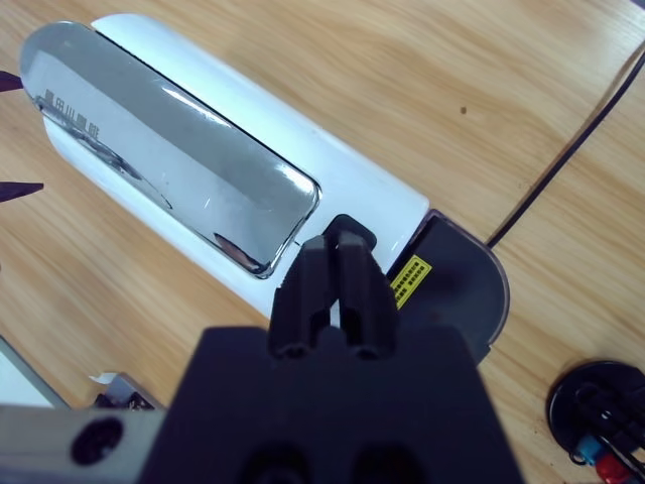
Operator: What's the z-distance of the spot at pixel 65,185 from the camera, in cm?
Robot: approx. 40.5 centimetres
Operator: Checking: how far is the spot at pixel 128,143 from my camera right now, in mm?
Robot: approx. 136 millimetres
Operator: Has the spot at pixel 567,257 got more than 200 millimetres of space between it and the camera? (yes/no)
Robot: yes
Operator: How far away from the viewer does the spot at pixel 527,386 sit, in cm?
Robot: approx. 32.0 centimetres
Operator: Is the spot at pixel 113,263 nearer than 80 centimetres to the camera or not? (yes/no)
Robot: yes
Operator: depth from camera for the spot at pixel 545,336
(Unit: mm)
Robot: approx. 314 millimetres
